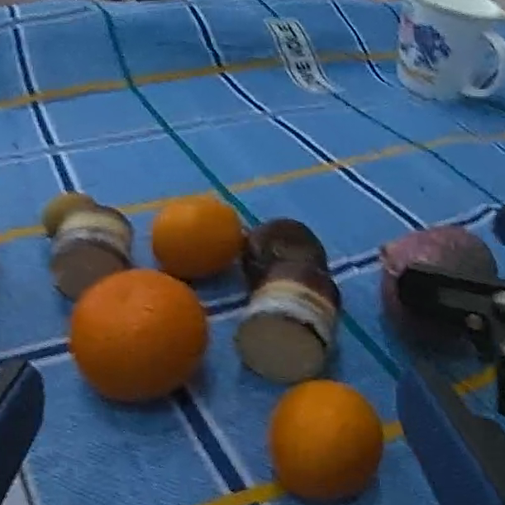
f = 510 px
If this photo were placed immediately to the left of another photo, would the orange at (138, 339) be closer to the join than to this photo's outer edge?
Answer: No.
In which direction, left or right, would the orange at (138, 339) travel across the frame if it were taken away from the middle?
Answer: Left.
